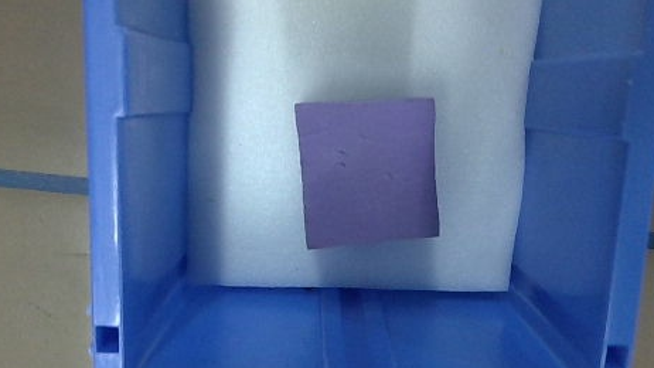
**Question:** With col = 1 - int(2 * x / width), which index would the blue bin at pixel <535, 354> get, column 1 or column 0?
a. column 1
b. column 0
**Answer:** b. column 0

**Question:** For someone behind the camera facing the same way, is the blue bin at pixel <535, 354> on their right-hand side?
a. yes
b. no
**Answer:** a. yes

